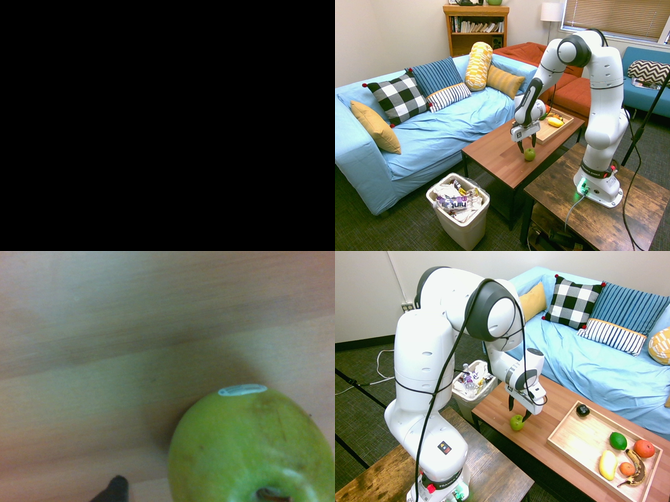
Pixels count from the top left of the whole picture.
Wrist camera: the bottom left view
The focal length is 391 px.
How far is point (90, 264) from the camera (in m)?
0.171
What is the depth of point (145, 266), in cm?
17.2
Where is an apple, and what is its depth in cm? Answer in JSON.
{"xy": [253, 446], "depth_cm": 13.6}
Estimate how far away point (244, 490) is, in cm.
13.5
